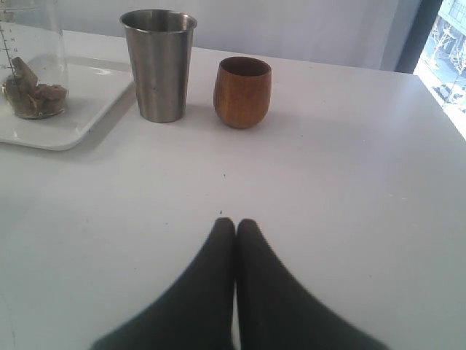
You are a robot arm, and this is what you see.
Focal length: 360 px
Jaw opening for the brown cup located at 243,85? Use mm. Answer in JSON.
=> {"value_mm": 73}
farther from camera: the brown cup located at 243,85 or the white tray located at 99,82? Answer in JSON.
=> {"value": "white tray"}
